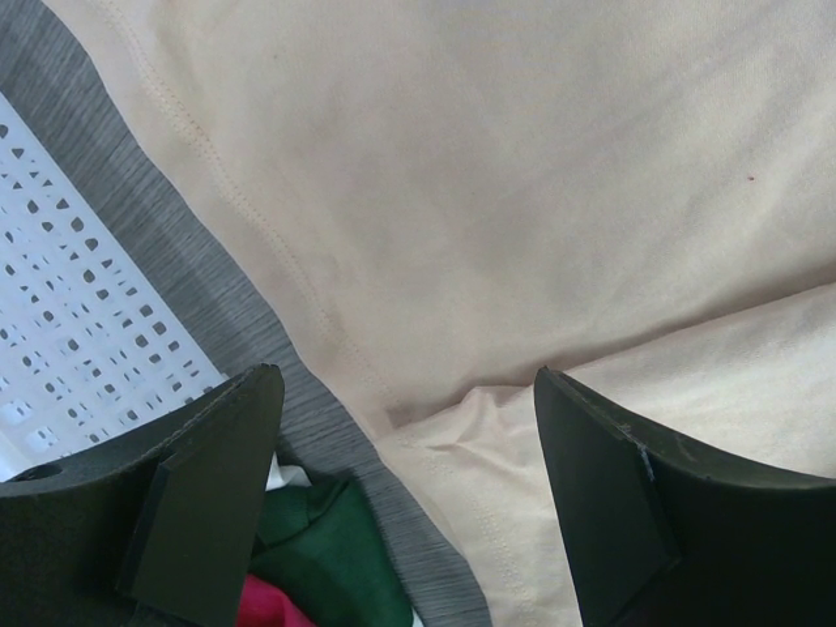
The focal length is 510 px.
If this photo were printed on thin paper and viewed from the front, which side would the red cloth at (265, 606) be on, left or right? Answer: Left.
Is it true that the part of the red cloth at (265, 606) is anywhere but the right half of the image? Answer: Yes.
